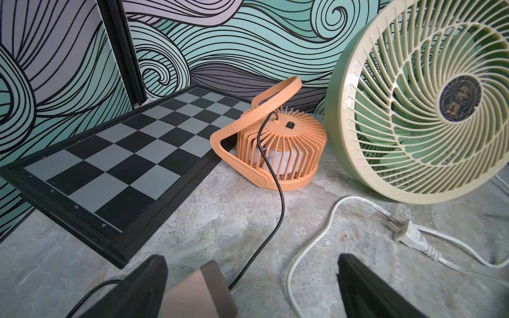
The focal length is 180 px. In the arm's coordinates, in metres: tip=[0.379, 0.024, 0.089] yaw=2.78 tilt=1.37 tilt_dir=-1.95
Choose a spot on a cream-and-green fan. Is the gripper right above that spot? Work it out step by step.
Cream-and-green fan: at (424, 110)
Going straight down, the gripper lands at: (243, 308)
Gap right in the picture ≈ 0.184 m
Gap up in the picture ≈ 0.137 m
Picture right, in the arm's axes = (cos(yaw), sin(yaw)) = (cos(2.78), sin(2.78)) = (-0.935, 0.354)
Picture up, in the arm's axes = (-sin(yaw), cos(yaw)) = (-0.354, -0.935)
Move = gap right × picture right + gap up × picture up = 0.184 × (-0.935, 0.354) + 0.137 × (-0.354, -0.935) = (-0.221, -0.063) m
Target = tip + move = (0.379, 0.024) + (-0.221, -0.063) = (0.158, -0.039) m
Length of the move = √((-0.221)² + (-0.063)²) = 0.230 m
Lined up (within 0.02 m)? 0.230 ≥ 0.02, so no
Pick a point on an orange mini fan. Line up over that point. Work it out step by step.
Orange mini fan: at (277, 154)
Going straight down, the gripper lands at: (243, 308)
Gap right in the picture ≈ 0.034 m
Gap up in the picture ≈ 0.130 m
Picture right, in the arm's axes = (cos(yaw), sin(yaw)) = (cos(2.78), sin(2.78)) = (-0.935, 0.354)
Picture up, in the arm's axes = (-sin(yaw), cos(yaw)) = (-0.354, -0.935)
Move = gap right × picture right + gap up × picture up = 0.034 × (-0.935, 0.354) + 0.130 × (-0.354, -0.935) = (-0.078, -0.110) m
Target = tip + move = (0.379, 0.024) + (-0.078, -0.110) = (0.301, -0.086) m
Length of the move = √((-0.078)² + (-0.110)²) = 0.135 m
Already lined up (within 0.02 m)? 0.135 ≥ 0.02, so no
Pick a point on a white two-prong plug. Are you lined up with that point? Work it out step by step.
White two-prong plug: at (407, 236)
Going straight down, the gripper lands at: (243, 308)
Gap right in the picture ≈ 0.175 m
Gap up in the picture ≈ 0.060 m
Picture right, in the arm's axes = (cos(yaw), sin(yaw)) = (cos(2.78), sin(2.78)) = (-0.935, 0.354)
Picture up, in the arm's axes = (-sin(yaw), cos(yaw)) = (-0.354, -0.935)
Move = gap right × picture right + gap up × picture up = 0.175 × (-0.935, 0.354) + 0.060 × (-0.354, -0.935) = (-0.185, 0.006) m
Target = tip + move = (0.379, 0.024) + (-0.185, 0.006) = (0.194, 0.030) m
Length of the move = √((-0.185)² + 0.006²) = 0.185 m
Lined up (within 0.02 m)? 0.185 ≥ 0.02, so no
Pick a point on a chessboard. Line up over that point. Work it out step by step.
Chessboard: at (131, 164)
Going straight down, the gripper lands at: (243, 308)
Gap right in the picture ≈ -0.131 m
Gap up in the picture ≈ 0.111 m
Picture right, in the arm's axes = (cos(yaw), sin(yaw)) = (cos(2.78), sin(2.78)) = (-0.935, 0.354)
Picture up, in the arm's axes = (-sin(yaw), cos(yaw)) = (-0.354, -0.935)
Move = gap right × picture right + gap up × picture up = -0.131 × (-0.935, 0.354) + 0.111 × (-0.354, -0.935) = (0.083, -0.150) m
Target = tip + move = (0.379, 0.024) + (0.083, -0.150) = (0.462, -0.126) m
Length of the move = √(0.083² + (-0.150)²) = 0.171 m
Already lined up (within 0.02 m)? 0.171 ≥ 0.02, so no
